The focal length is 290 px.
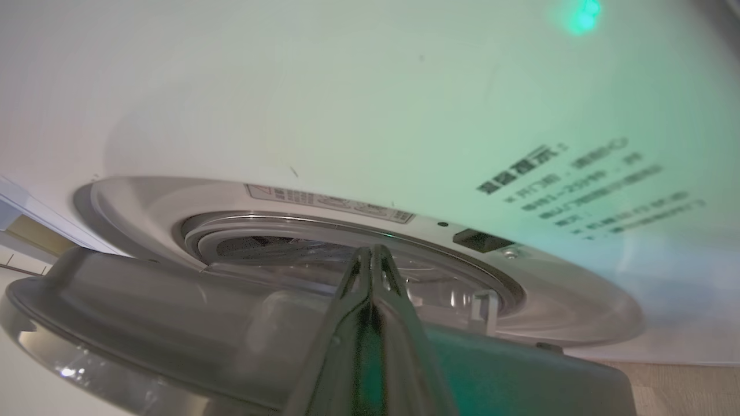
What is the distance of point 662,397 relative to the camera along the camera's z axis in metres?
0.39

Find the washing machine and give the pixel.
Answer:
[347, 104]

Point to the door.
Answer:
(144,312)
